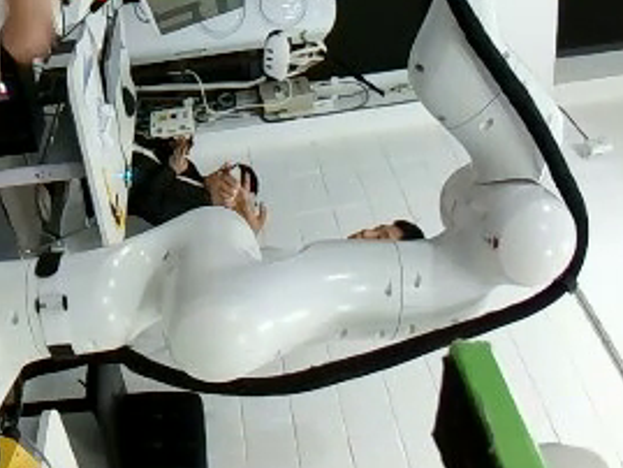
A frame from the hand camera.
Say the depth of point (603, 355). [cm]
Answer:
From the viewpoint of this photo, point (603, 355) is 345.2 cm away.
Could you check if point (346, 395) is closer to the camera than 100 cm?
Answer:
No.
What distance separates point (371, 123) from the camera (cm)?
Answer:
From the viewpoint of this photo, point (371, 123) is 511.0 cm away.
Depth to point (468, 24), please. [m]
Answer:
Point (468, 24) appears at a camera distance of 0.796 m.
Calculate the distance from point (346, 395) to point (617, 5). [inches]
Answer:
The direct distance between point (346, 395) and point (617, 5) works out to 131.2 in.
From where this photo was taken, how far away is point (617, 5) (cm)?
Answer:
Seen from the camera, point (617, 5) lies at a depth of 512.5 cm.
